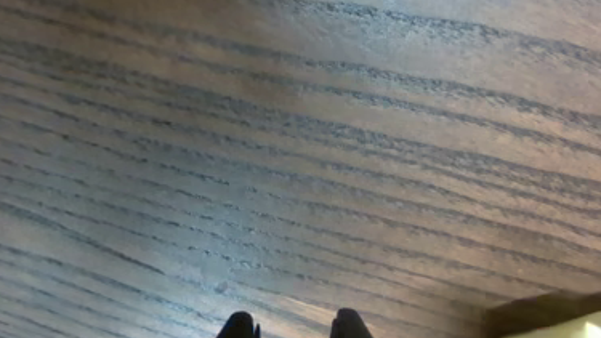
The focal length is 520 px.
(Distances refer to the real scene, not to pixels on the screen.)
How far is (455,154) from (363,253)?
0.038 m

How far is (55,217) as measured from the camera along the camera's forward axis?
5.32 inches

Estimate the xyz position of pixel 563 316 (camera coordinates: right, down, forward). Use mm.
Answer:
(81, 45, 164)

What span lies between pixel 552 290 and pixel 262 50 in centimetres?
11.3

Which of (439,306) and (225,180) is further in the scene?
(439,306)

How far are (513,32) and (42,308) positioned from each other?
0.146 meters

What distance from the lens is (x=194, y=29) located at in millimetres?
118

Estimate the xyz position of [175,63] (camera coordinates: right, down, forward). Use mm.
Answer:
(-29, -25, 121)

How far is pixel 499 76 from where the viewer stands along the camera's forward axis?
129 millimetres

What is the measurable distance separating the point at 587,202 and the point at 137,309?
0.429 feet

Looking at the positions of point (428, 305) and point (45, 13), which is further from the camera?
point (428, 305)

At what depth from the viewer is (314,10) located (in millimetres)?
118

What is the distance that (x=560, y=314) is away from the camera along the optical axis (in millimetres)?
163

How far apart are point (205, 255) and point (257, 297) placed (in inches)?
0.80

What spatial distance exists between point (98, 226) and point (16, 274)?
2.9cm

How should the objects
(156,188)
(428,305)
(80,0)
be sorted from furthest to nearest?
(428,305) > (156,188) > (80,0)

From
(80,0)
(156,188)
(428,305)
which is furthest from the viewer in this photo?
(428,305)

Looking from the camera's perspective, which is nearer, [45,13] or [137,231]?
[45,13]

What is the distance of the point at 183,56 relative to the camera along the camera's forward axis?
12.0 cm

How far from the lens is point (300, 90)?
0.126 m

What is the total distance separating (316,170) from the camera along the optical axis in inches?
5.34

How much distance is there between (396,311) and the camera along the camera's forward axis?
15.8 cm

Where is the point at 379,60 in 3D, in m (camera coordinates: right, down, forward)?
(0.019, -0.026, 0.125)
